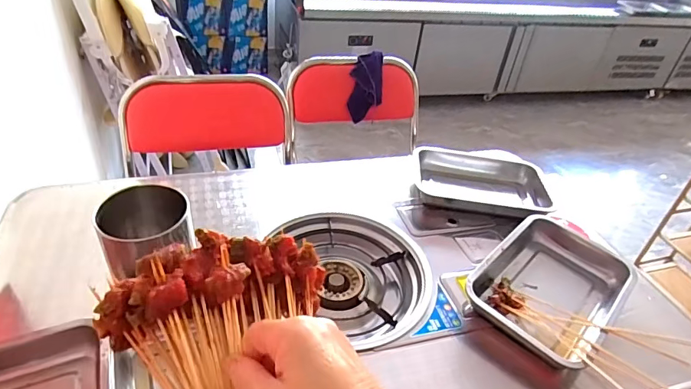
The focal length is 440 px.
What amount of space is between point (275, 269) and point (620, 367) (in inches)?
23.17

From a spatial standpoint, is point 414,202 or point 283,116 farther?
point 283,116

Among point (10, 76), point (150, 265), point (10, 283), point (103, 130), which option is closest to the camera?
point (150, 265)

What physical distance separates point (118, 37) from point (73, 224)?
85.7 centimetres

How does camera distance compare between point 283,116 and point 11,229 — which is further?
point 283,116

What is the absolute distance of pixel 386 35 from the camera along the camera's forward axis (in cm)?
247.7

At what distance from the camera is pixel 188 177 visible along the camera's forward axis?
1000mm

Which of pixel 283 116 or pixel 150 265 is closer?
pixel 150 265

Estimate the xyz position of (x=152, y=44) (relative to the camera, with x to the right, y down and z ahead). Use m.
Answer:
(-0.654, -0.511, 1.508)

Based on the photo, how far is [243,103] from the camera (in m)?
1.160

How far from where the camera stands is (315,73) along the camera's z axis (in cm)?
127.8

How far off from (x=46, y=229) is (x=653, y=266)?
7.594 feet

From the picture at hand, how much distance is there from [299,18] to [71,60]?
1206 mm

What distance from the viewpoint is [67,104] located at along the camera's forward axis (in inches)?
44.31

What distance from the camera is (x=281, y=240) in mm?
359

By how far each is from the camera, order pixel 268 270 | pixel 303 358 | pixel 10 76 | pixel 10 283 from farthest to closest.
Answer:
pixel 10 76 > pixel 10 283 > pixel 268 270 > pixel 303 358

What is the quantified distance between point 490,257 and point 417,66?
2.081m

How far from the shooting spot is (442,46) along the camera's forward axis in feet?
8.587

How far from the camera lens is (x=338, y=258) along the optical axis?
0.901 m

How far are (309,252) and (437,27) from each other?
2.443 m

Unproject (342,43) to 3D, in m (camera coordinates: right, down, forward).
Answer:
(-0.015, -0.840, 2.465)

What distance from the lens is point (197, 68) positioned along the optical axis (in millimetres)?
1770

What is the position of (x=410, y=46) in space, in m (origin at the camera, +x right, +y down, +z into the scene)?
(0.376, -0.852, 2.551)
